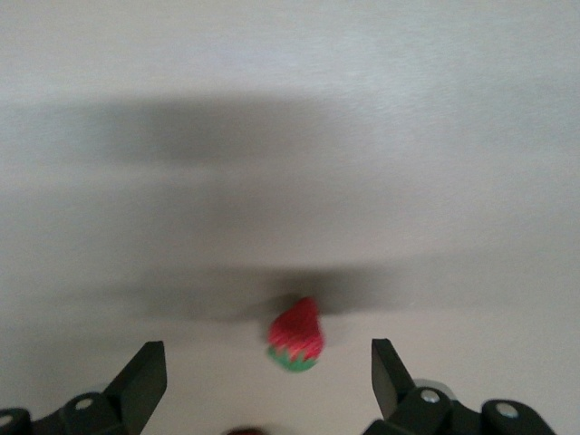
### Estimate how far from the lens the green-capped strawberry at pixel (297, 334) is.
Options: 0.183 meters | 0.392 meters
0.183 meters

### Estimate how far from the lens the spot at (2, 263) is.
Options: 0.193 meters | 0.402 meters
0.193 meters

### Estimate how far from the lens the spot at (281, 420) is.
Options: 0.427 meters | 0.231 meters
0.231 meters

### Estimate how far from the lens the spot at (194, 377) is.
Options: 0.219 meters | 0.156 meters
0.219 meters

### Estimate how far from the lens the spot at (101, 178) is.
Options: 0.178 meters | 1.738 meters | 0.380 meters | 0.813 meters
0.178 meters

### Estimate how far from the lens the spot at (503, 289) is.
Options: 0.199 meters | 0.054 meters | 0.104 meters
0.199 meters

